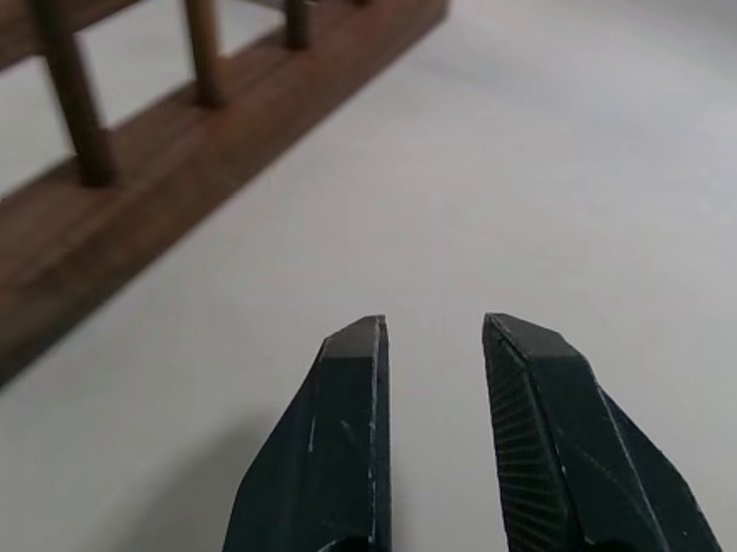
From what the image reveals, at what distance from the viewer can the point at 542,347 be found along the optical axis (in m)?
0.081

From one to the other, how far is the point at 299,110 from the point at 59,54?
2.78 inches

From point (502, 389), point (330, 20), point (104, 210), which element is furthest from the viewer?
point (330, 20)

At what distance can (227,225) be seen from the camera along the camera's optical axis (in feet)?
0.532

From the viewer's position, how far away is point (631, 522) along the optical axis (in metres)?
0.060

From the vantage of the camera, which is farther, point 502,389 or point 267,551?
point 502,389

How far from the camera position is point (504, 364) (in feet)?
0.278

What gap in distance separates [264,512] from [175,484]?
2.18 inches

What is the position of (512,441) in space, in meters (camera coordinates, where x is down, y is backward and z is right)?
(0.020, -0.079, 0.017)

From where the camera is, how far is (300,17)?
0.602 ft

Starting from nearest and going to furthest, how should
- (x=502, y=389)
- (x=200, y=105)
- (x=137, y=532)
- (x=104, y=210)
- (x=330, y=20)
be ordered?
(x=502, y=389)
(x=137, y=532)
(x=104, y=210)
(x=200, y=105)
(x=330, y=20)

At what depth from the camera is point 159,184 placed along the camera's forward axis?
0.471 ft

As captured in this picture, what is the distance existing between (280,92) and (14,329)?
0.088 m

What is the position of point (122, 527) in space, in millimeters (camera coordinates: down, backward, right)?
(41, -107, -40)

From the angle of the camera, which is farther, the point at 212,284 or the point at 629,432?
the point at 212,284

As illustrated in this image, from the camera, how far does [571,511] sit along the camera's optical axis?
0.061m

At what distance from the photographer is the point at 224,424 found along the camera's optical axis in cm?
12.2

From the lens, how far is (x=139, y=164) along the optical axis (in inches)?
5.76

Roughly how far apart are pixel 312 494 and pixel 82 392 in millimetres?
80

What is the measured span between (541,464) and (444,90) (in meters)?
0.163

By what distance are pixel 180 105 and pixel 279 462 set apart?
119 millimetres

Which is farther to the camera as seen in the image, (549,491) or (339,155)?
(339,155)

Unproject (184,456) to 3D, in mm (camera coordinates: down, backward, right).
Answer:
(32, -117, -33)
